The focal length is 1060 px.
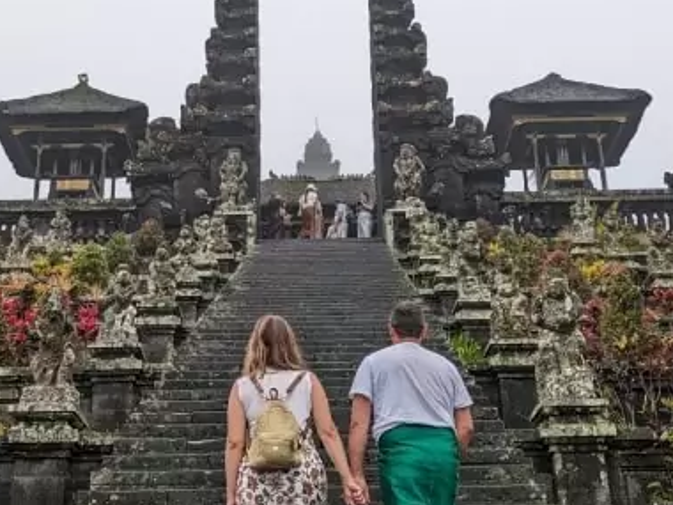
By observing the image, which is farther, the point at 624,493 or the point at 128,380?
the point at 128,380

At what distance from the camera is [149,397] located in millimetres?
10016

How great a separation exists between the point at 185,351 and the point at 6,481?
3.11 meters

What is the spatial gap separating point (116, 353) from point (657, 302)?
8751 mm

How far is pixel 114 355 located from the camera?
1038 centimetres

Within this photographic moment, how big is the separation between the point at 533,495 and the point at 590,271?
1115cm

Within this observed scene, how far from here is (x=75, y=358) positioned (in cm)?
1013

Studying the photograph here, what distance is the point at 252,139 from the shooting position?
29647mm

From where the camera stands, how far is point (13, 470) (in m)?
8.65

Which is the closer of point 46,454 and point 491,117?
point 46,454

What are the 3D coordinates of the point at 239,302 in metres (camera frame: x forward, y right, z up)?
(14.42, -1.32, -0.68)

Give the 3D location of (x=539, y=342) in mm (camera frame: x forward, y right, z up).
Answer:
(9374, 1792, -799)

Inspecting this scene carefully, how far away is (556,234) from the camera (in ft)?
82.5

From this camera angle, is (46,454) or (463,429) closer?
(463,429)

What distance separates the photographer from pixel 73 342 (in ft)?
34.4

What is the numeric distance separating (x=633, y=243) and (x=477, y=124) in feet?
27.9

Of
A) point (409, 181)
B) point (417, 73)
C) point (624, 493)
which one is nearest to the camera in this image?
point (624, 493)

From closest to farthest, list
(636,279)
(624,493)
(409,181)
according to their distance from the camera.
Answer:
(624,493)
(636,279)
(409,181)

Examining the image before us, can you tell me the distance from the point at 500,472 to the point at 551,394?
84cm

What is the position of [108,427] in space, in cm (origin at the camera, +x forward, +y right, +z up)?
(1005, -218, -168)

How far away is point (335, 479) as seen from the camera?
26.2ft

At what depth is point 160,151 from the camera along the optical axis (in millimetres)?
28797

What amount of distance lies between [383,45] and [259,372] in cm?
2734
